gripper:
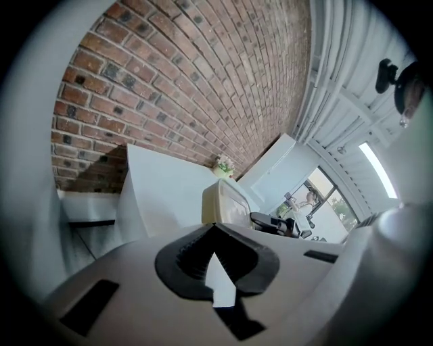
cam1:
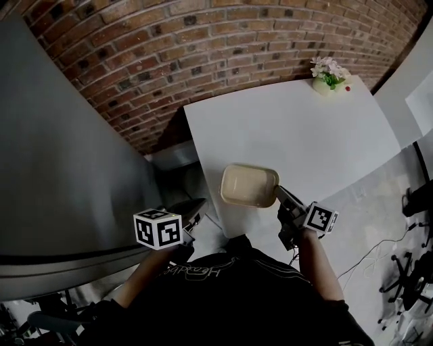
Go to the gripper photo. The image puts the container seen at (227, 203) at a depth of 176 mm.
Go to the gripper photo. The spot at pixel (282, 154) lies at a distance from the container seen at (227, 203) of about 1799 mm.
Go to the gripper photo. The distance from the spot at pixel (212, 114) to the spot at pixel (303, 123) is 2273 mm.
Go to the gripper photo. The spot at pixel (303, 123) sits 1657 mm from the camera.
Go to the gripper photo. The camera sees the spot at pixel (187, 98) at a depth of 402 mm.
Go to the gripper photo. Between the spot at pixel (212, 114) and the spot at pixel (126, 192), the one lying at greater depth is the spot at pixel (212, 114).
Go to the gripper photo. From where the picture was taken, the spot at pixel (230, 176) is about 1030 mm away.
